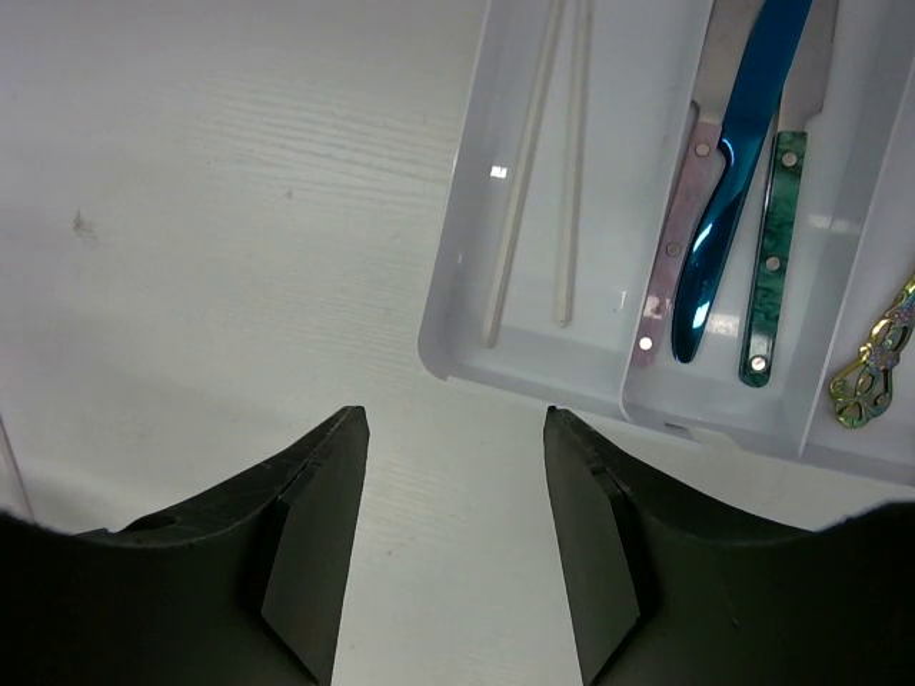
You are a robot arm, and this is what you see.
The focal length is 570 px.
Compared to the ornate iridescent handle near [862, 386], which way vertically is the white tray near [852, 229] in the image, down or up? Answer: up
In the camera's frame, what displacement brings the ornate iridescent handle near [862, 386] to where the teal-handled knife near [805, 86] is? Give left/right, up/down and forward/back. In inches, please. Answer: left: 1.3, then up: 5.2, then back: 0.5
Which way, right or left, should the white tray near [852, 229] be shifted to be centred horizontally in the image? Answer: left
